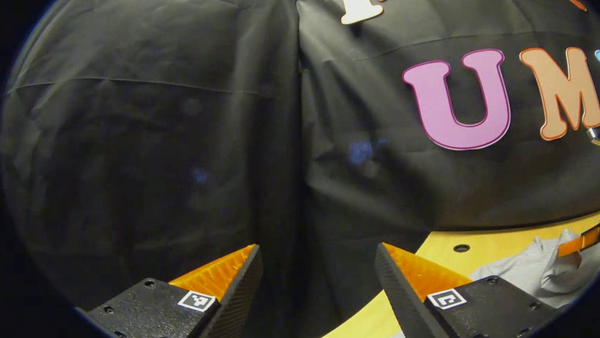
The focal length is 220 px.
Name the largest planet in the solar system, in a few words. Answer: Jupiter
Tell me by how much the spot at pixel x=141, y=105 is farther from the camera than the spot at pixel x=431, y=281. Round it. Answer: 10 inches
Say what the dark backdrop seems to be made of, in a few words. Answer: Black fabric or similar sheeting
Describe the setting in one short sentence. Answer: A gripper is in front of a creased black covering, with a yellow surface at the lower right.
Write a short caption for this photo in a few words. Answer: Robot gripper facing colorful cutout letters
